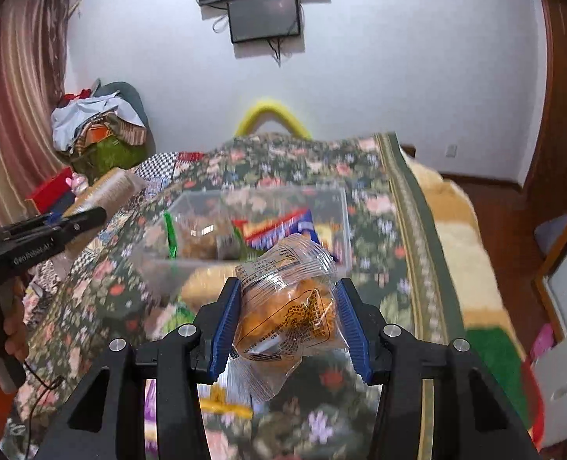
1. Report the depth value at point 100,169.
Options: 0.632 meters | 2.259 meters | 1.195 meters
1.195 meters
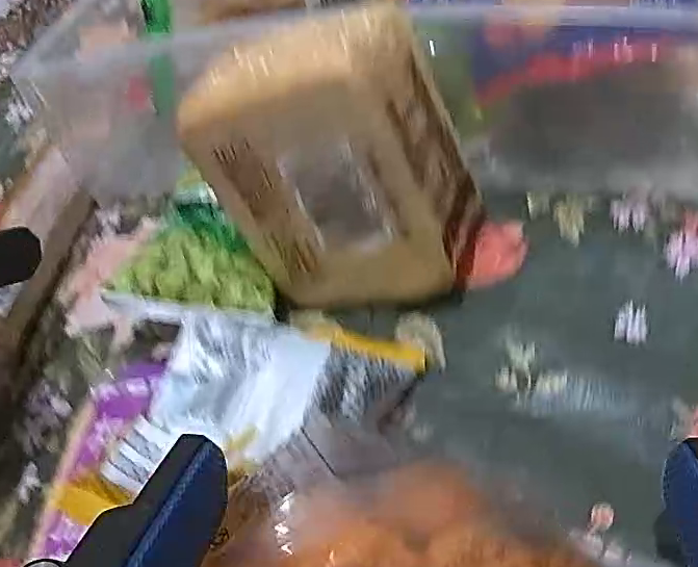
2. Report the depth value at point 412,266.
Options: 0.235 meters | 0.168 meters | 0.120 meters
0.168 meters
